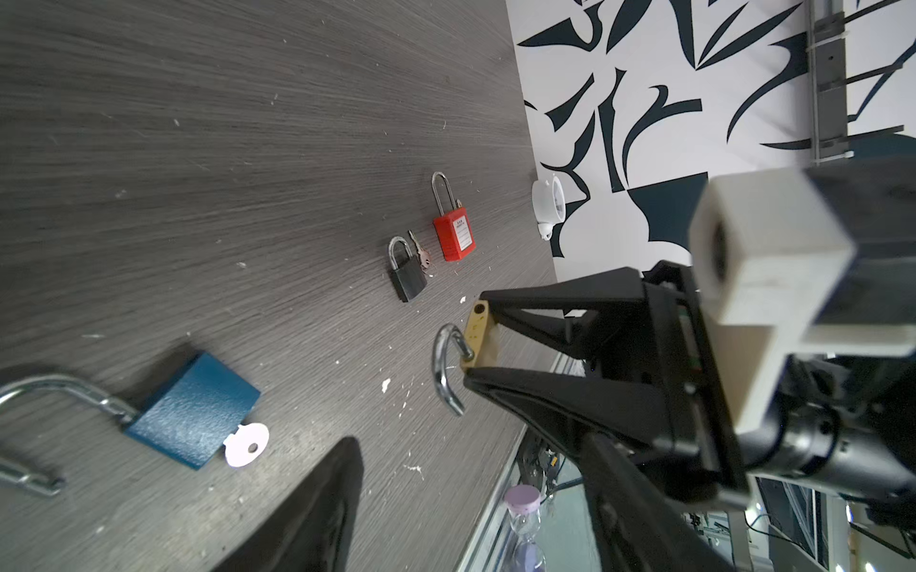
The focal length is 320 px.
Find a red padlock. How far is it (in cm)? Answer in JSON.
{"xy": [453, 227], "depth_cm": 32.9}
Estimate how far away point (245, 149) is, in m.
0.185
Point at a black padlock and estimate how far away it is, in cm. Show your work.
Position in the image: (408, 277)
Opposite edges: (392, 238), (416, 296)
Size in pixels = sqrt((416 - 392)^2 + (296 - 238)^2) = 63 px
True size ≈ 5.2 cm
Depth = focal length * true size / size in pixels = 320 * 5.2 / 63 = 26.4 cm
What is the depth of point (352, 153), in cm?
25.2
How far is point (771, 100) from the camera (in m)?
0.522
